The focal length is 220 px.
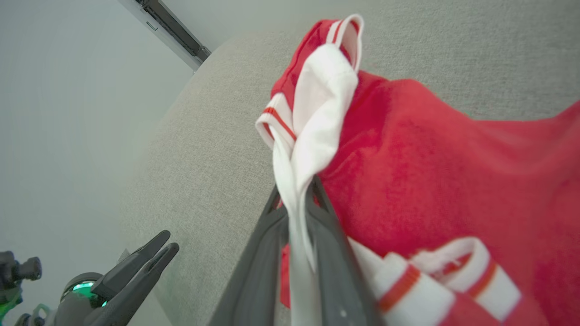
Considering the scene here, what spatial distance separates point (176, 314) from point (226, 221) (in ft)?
0.351

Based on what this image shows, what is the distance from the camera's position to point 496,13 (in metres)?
0.187

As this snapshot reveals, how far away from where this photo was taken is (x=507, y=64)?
0.157 meters

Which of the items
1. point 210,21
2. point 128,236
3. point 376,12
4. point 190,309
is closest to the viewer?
point 190,309

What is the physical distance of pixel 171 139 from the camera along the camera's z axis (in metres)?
0.390

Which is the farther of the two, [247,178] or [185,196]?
[185,196]

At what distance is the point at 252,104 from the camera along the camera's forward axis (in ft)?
0.988

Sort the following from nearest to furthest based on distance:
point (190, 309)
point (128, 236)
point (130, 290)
point (130, 290) < point (190, 309) < point (128, 236)

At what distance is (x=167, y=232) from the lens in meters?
0.244

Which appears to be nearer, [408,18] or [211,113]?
[408,18]

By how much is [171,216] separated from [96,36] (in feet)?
2.193

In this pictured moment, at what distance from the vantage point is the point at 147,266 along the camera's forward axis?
0.625ft

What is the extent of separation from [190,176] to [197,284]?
0.136m

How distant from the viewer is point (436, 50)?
195 millimetres

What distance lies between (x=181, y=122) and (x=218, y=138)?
5.80 inches

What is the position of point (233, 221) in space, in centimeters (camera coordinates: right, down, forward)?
(-5.6, 5.6, 22.1)

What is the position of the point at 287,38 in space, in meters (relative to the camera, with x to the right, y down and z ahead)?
(-0.004, -0.199, 0.354)

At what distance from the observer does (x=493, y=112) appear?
14.6cm

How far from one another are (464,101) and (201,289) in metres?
0.272

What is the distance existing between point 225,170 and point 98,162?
642 mm

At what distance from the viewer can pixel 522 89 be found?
0.473 ft

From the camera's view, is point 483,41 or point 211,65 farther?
point 211,65

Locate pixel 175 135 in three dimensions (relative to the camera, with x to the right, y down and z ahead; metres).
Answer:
(-0.200, -0.049, 0.389)
